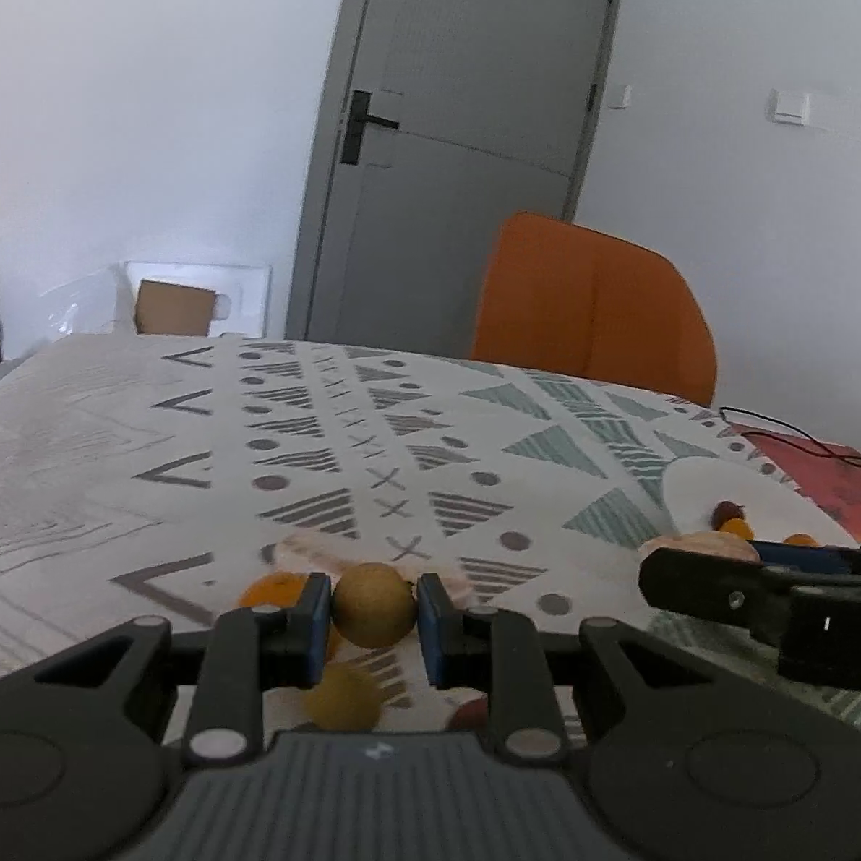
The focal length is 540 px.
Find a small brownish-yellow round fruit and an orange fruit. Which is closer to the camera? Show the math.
Small brownish-yellow round fruit: pixel (372, 607), depth ≈ 13.3 cm
Orange fruit: pixel (275, 588), depth ≈ 17.8 cm
Comparison: 13.3 < 17.8
Answer: small brownish-yellow round fruit
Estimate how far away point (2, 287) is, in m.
1.346
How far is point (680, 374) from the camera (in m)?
0.783
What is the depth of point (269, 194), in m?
1.418
